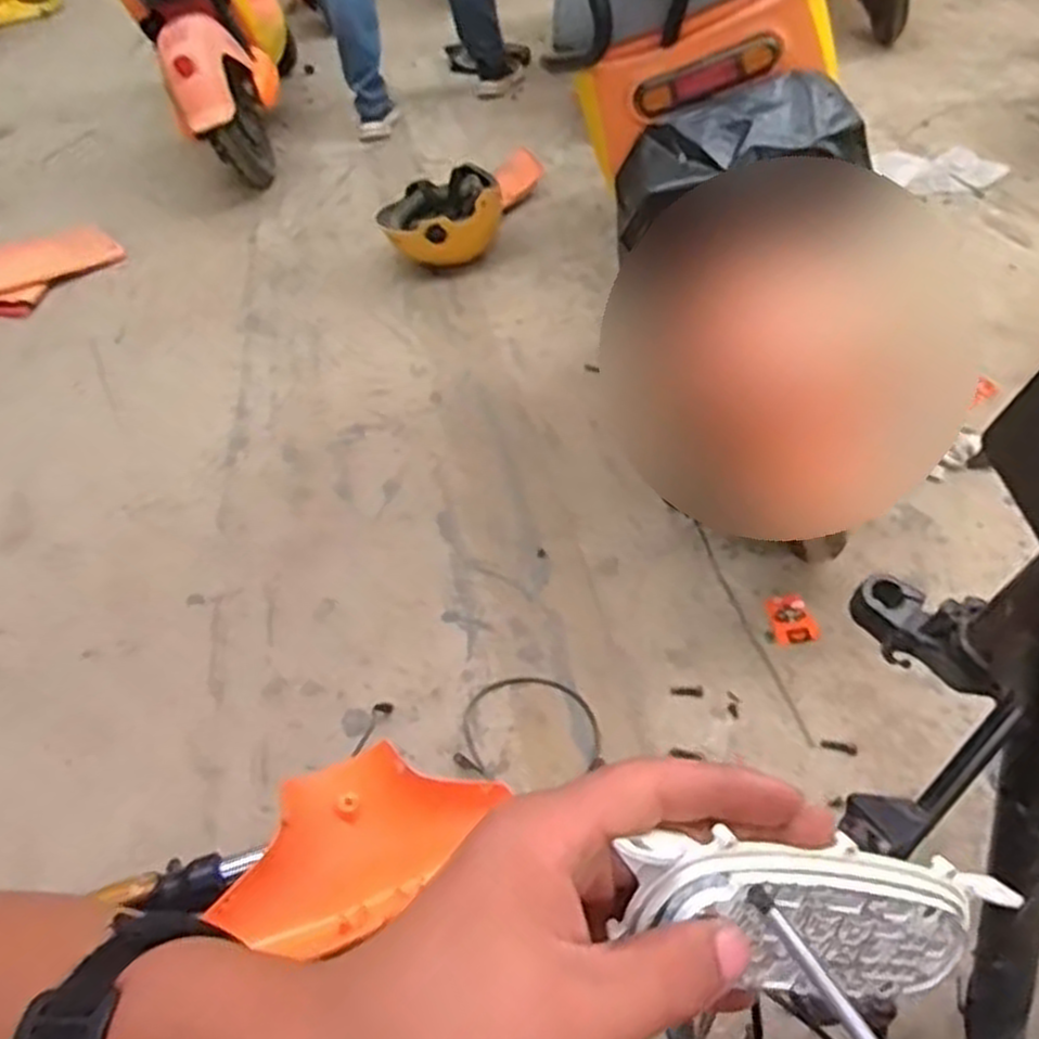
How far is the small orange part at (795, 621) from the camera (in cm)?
108.2
